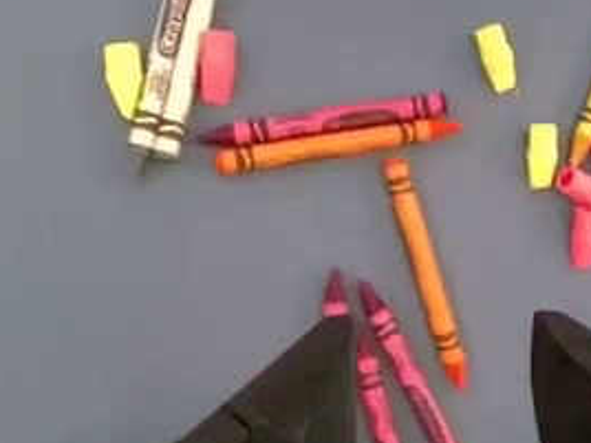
Distance of the loose crayons @ (329,128) from the lens? A rough figure will do.
Approximately 0.26 metres.
Please give distance of the loose crayons @ (329,128) from the point at (431,386). A rough figure will do.
Approximately 0.10 metres.
what depth is the point at (263,225) at
A rough figure will do.
Approximately 0.26 metres.
I'm wondering how far the point at (263,225) is from the point at (506,285). A rough figure will do.
Approximately 0.10 metres.
Let me check the distance from the point at (543,281) to the point at (146,56). A rough figure will do.
Approximately 0.17 metres.
Let me check the distance from the point at (12,338) to the point at (567,117). A rough figure will do.
Approximately 0.22 metres.
What's the range from the camera to the point at (431,386)? A rough figure will do.
Approximately 0.27 metres.
The point at (567,117): less than 0.12 metres from camera?
No.
